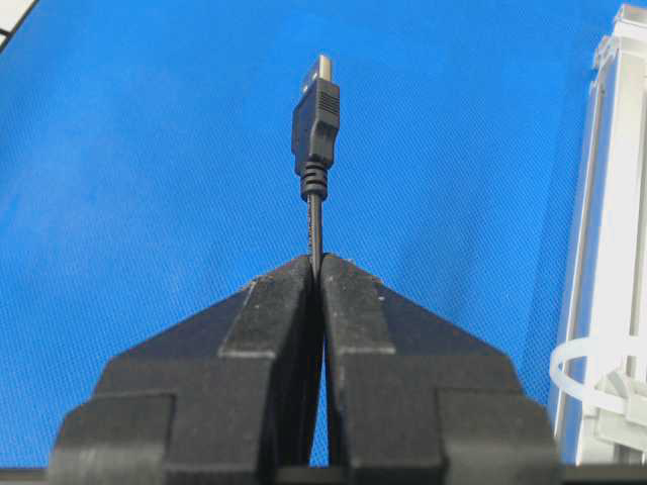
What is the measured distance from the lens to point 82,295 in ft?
0.728

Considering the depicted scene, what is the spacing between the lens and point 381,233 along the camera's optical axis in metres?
0.237

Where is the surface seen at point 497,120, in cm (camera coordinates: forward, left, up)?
(26.2, -7.1, 5.2)

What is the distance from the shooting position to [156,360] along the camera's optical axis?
0.078m

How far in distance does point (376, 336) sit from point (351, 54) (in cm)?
21.0

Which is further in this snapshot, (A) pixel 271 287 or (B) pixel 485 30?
(B) pixel 485 30

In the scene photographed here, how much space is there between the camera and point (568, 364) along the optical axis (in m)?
0.204

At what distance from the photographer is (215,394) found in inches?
2.81

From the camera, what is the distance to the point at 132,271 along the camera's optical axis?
0.226 metres

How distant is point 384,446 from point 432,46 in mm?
243

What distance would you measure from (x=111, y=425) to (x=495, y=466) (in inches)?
1.50

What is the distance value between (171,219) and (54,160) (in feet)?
0.175

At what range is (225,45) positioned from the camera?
277mm

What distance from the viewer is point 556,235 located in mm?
239

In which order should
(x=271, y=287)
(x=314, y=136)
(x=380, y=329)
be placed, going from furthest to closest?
(x=314, y=136) > (x=271, y=287) > (x=380, y=329)

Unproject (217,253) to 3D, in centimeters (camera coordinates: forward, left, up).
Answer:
(23.1, 3.6, 0.0)

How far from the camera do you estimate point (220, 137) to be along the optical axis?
25.4 centimetres

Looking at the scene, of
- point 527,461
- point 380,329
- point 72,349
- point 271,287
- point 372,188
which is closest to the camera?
point 527,461

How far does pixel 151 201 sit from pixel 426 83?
121 millimetres

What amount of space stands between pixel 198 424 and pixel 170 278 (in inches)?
6.45

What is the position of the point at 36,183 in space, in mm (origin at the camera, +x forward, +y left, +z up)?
(242, 104, 25)

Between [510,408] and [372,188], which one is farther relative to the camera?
[372,188]

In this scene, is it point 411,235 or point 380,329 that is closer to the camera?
point 380,329
